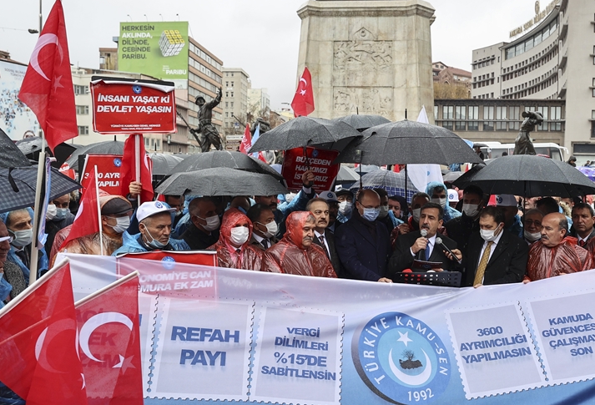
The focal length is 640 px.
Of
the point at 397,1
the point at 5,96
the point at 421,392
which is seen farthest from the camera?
the point at 5,96

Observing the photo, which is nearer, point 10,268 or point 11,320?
point 11,320

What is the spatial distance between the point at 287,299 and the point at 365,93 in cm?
1134

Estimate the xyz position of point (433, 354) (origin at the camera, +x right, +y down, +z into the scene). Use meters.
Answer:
(0.93, 1.04, 4.30)

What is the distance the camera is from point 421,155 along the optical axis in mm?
5453

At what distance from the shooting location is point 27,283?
4.90m

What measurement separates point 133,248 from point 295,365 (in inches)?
64.5

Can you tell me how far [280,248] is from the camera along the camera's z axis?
532 centimetres

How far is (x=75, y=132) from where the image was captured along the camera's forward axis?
4.90 m

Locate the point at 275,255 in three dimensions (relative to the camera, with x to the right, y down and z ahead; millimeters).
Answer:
(-168, 429, 5279)

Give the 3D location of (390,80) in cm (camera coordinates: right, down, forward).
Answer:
(224, -292, 1501)

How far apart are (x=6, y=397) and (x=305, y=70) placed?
7.74 meters

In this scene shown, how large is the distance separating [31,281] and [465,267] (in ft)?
11.2

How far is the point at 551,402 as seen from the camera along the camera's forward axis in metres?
4.13

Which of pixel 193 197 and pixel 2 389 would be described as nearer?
pixel 2 389

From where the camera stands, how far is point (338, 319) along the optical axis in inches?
173

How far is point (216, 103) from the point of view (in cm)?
1360

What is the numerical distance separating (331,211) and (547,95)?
7645 cm

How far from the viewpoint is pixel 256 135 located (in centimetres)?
1145

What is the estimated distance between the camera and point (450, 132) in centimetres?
620

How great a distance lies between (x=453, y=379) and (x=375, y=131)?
2.66 m

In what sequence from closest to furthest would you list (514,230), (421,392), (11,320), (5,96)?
(11,320) < (421,392) < (514,230) < (5,96)

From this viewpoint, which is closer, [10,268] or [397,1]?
[10,268]
